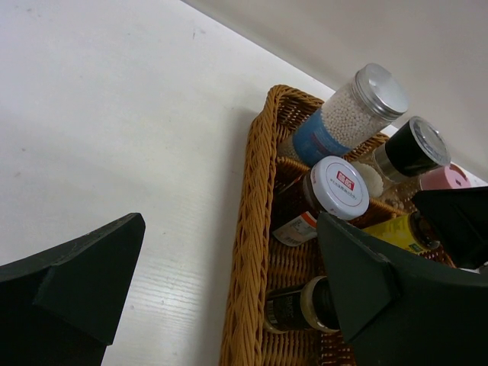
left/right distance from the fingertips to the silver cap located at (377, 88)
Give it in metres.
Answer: About 0.130 m to the right.
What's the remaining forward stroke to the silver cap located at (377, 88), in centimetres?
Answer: 15.7 cm in the pointing direction.
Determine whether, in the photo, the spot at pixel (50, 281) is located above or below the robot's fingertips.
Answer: In the photo, the spot at pixel (50, 281) is below the robot's fingertips.
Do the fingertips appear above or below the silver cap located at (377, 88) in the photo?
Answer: The fingertips appear below the silver cap located at (377, 88) in the photo.
